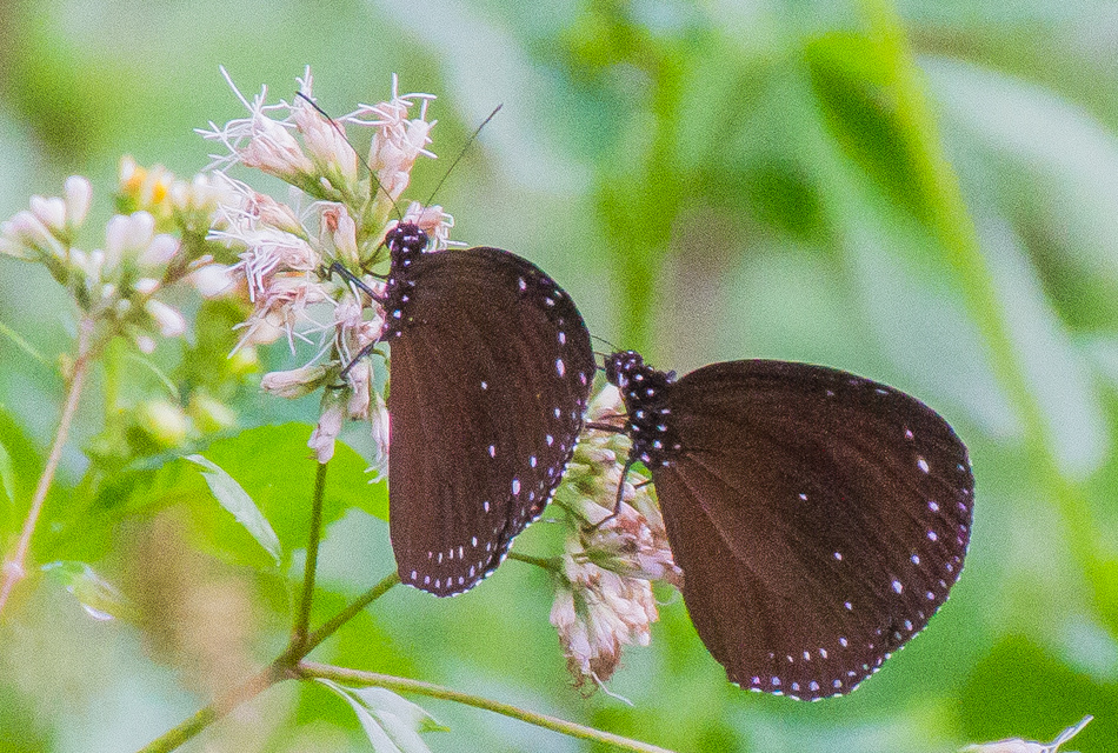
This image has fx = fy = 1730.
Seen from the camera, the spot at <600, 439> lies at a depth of 25 centimeters.
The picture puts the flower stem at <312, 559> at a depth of 22 centimeters.
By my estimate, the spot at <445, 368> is 24 centimeters from the camera.
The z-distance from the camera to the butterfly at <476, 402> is 24 centimeters.
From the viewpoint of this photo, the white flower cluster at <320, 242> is 24 centimeters away.
